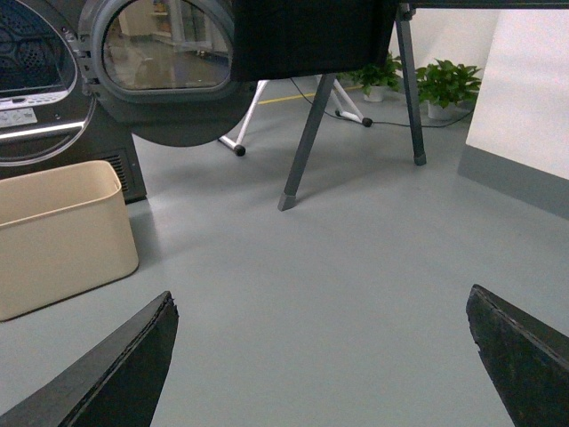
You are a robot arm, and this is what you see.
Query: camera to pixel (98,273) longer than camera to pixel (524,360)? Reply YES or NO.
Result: YES
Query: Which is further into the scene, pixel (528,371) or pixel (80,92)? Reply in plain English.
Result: Pixel (80,92), it's more distant.
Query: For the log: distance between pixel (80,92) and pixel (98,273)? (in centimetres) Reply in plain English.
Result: Best guess: 53.6 centimetres.
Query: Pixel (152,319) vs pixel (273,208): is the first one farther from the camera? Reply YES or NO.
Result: NO
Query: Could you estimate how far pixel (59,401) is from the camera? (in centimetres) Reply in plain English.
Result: It's 6.2 centimetres away.
